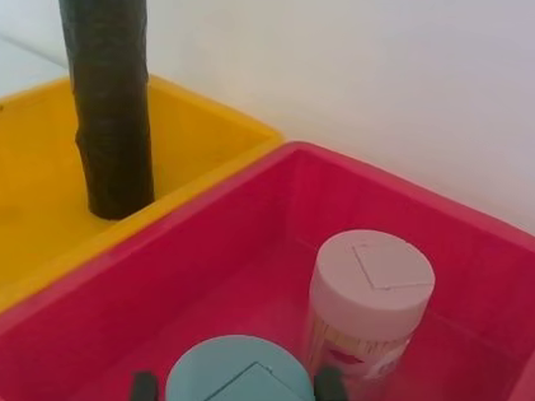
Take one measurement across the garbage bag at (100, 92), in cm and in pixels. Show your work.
True size ≈ 4.5 cm
Endpoints: (74, 94), (147, 91)
Size in pixels = √((147 − 74)² + (94 − 91)²) = 73 px
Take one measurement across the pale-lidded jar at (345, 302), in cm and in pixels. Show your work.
True size ≈ 4.9 cm
Endpoints: (310, 283), (411, 339)
Size in pixels = √((411 − 310)² + (339 − 283)²) = 115 px
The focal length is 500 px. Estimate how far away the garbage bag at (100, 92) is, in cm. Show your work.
Distance from the camera = focal length × true size / size in pixels = 500 × 4.5 / 73 = 30.8 cm
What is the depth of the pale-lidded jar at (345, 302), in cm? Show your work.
Distance from the camera = focal length × true size / size in pixels = 500 × 4.9 / 115 = 21.3 cm
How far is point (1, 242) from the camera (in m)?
0.344
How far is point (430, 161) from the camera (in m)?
0.340
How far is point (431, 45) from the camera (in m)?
0.303
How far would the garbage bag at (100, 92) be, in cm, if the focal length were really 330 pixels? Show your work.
Distance from the camera = focal length × true size / size in pixels = 330 × 4.5 / 73 = 20.3 cm
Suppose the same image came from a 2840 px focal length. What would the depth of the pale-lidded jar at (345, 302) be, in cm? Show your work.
Distance from the camera = focal length × true size / size in pixels = 2840 × 4.9 / 115 = 121.0 cm
